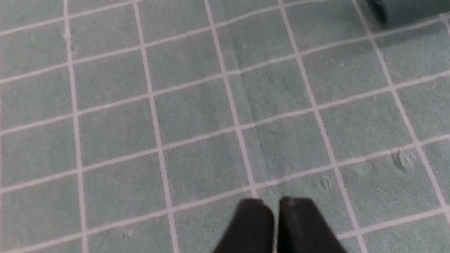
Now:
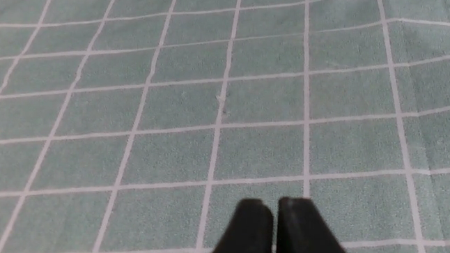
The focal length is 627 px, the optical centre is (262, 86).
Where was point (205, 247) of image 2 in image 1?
[84, 165]
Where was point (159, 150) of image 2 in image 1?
[26, 93]
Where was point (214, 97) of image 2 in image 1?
[61, 37]
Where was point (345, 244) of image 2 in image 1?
[186, 140]
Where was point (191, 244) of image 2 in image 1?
[73, 166]
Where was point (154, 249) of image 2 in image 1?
[45, 176]
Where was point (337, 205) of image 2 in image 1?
[176, 112]
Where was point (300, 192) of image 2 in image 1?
[147, 107]
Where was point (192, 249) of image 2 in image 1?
[75, 170]
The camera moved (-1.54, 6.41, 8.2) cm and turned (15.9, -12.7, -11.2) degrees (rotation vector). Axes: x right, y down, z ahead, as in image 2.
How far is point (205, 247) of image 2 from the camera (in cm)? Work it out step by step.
Match in image 1: (84, 165)
Lens distortion: small
Without the rotation = (84, 165) rotated by (-15.9, 12.7, 11.2) degrees = (191, 321)
Disparity in y = 321 - 247 = 74 px
Pixels from centre = 321 - 86 = 235 px
Depth = (focal length × move down - pixels from centre × move ahead) / disparity = (627 × 6.41 - 235 × 8.2) / 74 = (4019.07 - 1927) / 74 = 2092.07 / 74 = 28.3 cm
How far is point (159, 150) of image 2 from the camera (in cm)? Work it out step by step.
Match in image 1: (26, 93)
Lens distortion: small
Without the rotation = (26, 93) rotated by (-15.9, 12.7, 11.2) degrees = (156, 234)
Disparity in y = 234 - 150 = 84 px
Pixels from centre = 234 - 86 = 148 px
Depth = (focal length × move down - pixels from centre × move ahead) / disparity = (627 × 6.41 - 148 × 8.2) / 84 = (4019.07 - 1213.6) / 84 = 2805.47 / 84 = 33.4 cm
